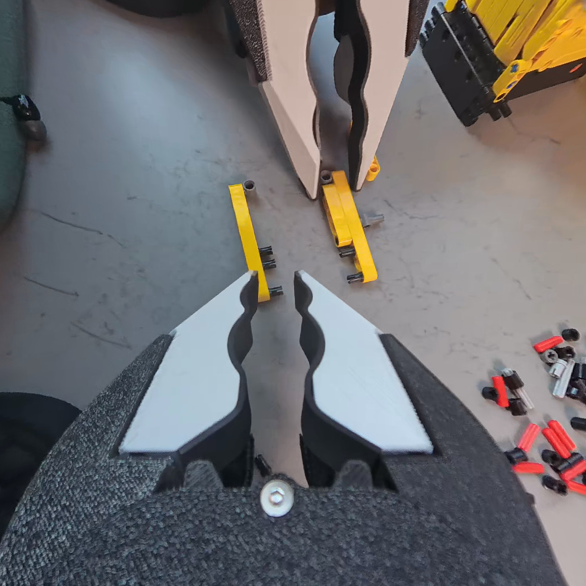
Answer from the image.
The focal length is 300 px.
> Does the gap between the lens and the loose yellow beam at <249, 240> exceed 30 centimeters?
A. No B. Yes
A
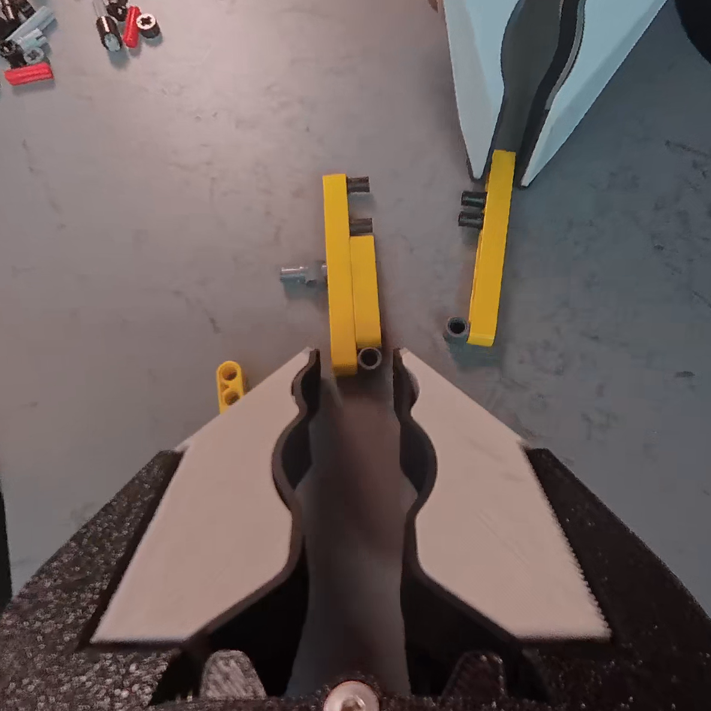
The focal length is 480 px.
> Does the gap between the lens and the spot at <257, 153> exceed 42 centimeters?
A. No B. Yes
A
